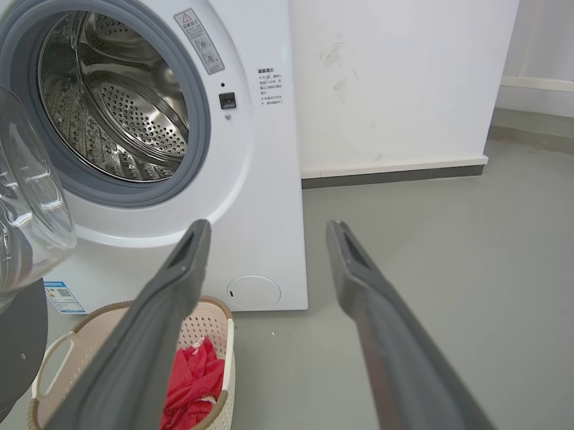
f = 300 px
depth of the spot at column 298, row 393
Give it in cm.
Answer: 54.7 cm.
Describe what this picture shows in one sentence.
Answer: A gripper points toward an open white front-loading washing machine, with a basket holding red fabric on the grey floor in front of it.
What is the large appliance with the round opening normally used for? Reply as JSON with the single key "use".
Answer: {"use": "washing clothes"}
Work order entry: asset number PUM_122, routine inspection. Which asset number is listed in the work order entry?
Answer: The asset number listed is PUM_122.
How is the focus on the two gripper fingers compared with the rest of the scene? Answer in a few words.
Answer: Fingers blurry, background sharper
